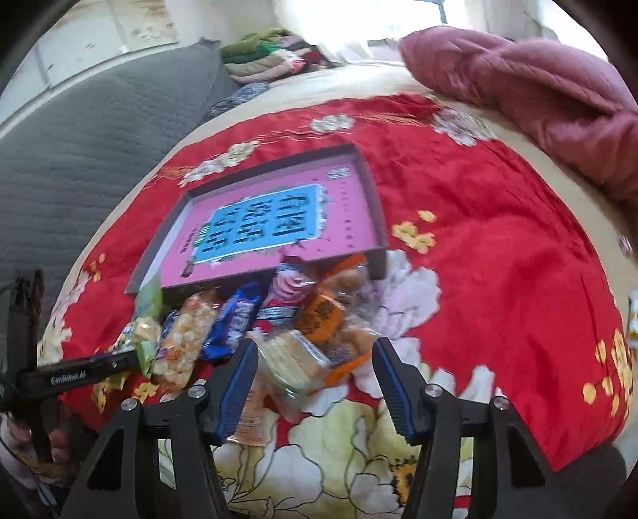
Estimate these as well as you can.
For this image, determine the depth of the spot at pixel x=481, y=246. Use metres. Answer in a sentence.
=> In camera coordinates, the spot at pixel x=481, y=246 has a depth of 0.186 metres.
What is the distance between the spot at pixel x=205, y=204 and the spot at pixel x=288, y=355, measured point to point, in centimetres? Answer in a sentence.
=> The real-world distance between the spot at pixel x=205, y=204 and the spot at pixel x=288, y=355 is approximately 34.2 centimetres.
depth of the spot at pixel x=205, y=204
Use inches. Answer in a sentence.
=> From the viewpoint of this photo, the spot at pixel x=205, y=204 is 14.6 inches away.
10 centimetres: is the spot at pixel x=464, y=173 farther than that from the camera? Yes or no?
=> yes
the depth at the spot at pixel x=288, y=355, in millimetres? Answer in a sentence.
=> In camera coordinates, the spot at pixel x=288, y=355 has a depth of 128 millimetres.
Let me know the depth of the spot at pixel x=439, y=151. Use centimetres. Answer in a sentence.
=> From where the picture was taken, the spot at pixel x=439, y=151 is about 30.0 centimetres away.
